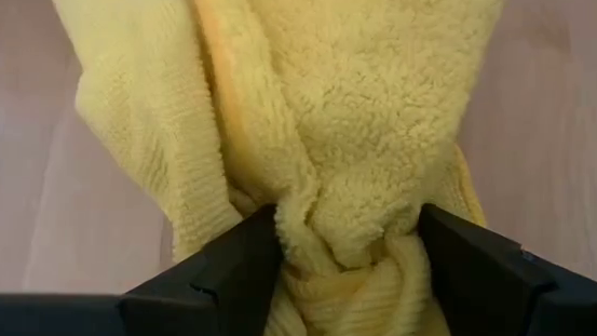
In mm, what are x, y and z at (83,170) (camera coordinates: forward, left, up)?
(128, 76, -1)

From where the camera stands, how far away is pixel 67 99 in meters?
0.136

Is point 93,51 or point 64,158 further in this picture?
point 64,158

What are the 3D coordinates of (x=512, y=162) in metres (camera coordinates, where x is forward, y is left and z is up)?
(0.108, -0.069, 0.002)

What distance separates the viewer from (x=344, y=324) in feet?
0.302

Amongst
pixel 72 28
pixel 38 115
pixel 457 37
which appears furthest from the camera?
pixel 38 115

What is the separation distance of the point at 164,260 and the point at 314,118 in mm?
69

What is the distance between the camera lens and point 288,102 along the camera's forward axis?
9.2 centimetres

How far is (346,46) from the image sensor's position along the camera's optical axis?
9.1 cm

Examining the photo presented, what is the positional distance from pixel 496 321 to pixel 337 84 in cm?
6.4

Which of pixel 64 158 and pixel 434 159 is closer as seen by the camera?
pixel 434 159

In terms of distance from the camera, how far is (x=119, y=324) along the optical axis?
0.121 feet

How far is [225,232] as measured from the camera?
0.087 meters

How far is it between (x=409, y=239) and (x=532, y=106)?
0.212 feet

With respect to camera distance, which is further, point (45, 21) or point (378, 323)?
point (45, 21)

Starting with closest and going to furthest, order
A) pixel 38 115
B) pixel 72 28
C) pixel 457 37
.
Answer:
pixel 457 37 → pixel 72 28 → pixel 38 115

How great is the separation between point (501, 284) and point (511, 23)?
3.94 inches

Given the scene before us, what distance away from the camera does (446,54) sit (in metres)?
0.089

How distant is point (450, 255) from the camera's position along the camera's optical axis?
0.083 m

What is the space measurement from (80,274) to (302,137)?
0.291 feet

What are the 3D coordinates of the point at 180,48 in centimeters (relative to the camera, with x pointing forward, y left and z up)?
(9.6, 3.2, 3.2)

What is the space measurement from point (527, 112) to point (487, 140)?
0.017 meters

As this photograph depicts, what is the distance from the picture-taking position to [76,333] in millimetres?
38
